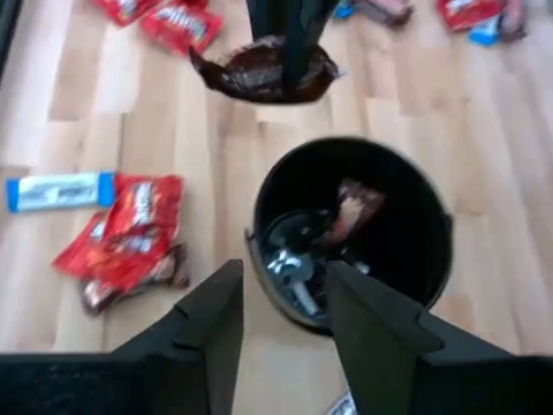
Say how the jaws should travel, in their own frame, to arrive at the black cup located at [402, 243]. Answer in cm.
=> 11.8 cm right / 8.1 cm down / 19.6 cm forward
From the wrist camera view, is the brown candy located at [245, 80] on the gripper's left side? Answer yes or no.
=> yes
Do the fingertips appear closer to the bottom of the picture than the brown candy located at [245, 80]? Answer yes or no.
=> yes
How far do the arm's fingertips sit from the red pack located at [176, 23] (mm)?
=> 410 mm
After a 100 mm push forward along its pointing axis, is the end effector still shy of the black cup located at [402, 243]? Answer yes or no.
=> yes
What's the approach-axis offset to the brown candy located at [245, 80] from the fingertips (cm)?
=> 9.4 cm
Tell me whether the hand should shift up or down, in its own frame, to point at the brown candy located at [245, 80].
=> up
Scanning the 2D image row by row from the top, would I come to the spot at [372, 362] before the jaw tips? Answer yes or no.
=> no
